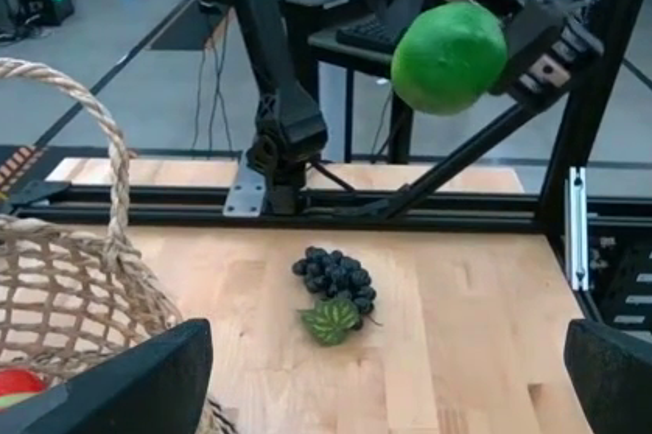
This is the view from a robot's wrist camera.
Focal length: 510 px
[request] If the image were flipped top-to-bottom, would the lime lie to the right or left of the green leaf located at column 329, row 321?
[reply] right
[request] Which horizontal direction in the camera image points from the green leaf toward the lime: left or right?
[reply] right
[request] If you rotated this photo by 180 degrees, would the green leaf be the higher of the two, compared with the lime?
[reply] yes
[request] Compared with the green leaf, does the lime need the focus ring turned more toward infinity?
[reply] no
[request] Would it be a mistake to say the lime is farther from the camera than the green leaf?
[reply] yes
